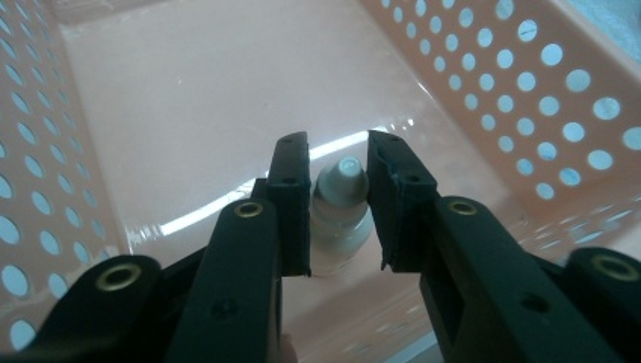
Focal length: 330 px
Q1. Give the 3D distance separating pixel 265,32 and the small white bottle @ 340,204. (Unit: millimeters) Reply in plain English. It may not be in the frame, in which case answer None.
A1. I'd say 168 mm.

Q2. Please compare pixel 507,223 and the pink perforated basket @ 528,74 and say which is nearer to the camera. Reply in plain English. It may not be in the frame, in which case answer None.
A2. The pink perforated basket @ 528,74 is closer.

